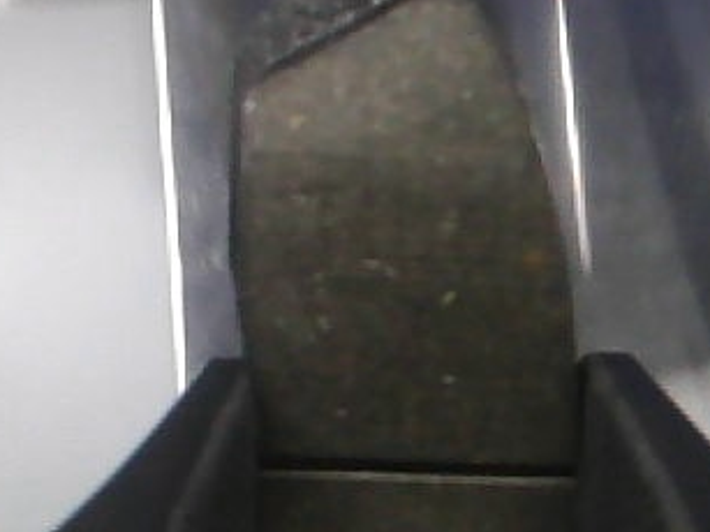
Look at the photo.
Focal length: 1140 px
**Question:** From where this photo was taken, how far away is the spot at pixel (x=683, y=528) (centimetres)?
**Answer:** 8.5 centimetres.

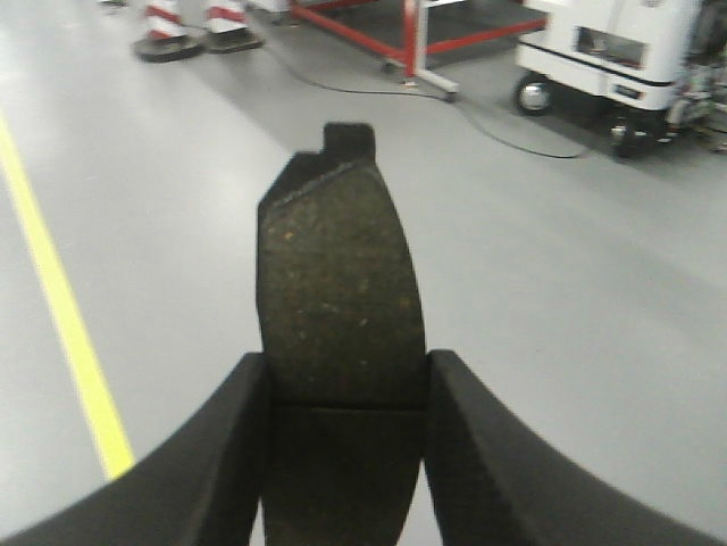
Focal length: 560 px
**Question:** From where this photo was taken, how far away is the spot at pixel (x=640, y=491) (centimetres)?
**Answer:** 114.3 centimetres.

